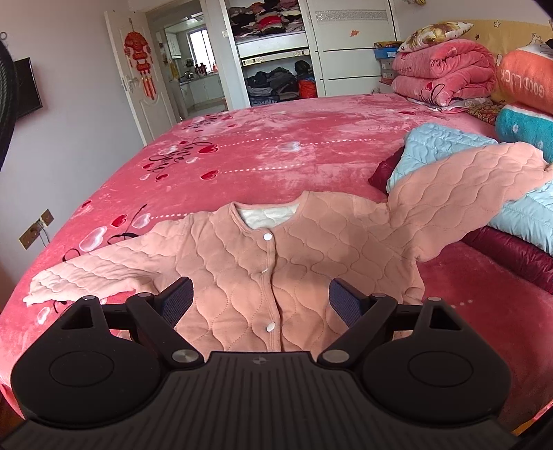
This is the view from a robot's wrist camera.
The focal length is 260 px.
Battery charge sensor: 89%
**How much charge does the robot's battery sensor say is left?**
The battery sensor reads 89%.

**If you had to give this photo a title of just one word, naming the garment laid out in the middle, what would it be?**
Jacket

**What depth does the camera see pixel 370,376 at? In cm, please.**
5.0

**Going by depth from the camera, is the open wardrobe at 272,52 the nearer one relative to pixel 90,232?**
Nope.

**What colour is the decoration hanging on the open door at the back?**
The decoration hanging on the door is red.

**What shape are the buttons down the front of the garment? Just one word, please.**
Round

